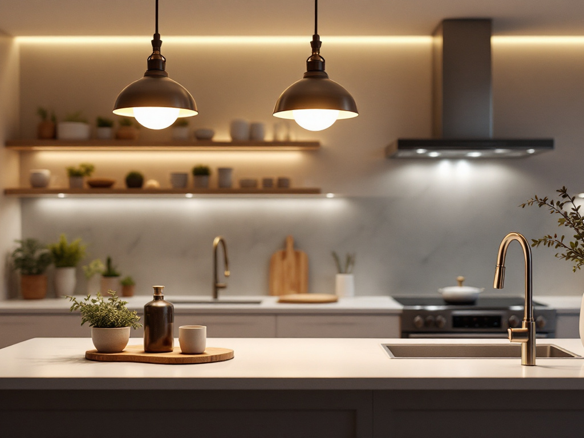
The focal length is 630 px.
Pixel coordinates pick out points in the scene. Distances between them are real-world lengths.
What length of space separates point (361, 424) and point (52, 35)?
3.64 meters

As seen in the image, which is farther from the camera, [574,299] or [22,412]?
[574,299]

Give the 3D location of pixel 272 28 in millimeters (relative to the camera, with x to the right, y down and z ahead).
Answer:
(-131, -1282, 4217)

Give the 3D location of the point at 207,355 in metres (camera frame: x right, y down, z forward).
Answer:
(-0.29, 0.47, 2.17)

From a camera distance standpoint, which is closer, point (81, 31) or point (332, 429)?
point (332, 429)

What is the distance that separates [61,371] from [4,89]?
3020mm

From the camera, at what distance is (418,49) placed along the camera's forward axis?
4.51 m

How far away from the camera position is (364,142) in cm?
453

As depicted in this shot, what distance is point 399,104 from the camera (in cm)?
453

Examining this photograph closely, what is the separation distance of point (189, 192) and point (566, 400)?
2.91 m

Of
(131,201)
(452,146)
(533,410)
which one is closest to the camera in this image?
(533,410)

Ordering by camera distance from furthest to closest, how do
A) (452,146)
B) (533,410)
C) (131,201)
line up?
(131,201) → (452,146) → (533,410)

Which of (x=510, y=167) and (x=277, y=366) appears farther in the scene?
(x=510, y=167)

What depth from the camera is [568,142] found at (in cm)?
445

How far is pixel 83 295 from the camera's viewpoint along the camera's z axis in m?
4.60

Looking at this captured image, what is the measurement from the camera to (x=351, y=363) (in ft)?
6.97

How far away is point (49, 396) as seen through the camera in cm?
204

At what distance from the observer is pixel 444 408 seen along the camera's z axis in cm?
199

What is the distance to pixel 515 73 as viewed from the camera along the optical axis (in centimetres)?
447

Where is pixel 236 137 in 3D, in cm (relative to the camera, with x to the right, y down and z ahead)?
(-38, -56, 433)

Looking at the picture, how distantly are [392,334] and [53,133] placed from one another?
2727 mm

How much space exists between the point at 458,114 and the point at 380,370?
2540mm

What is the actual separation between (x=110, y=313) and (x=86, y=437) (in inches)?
17.2
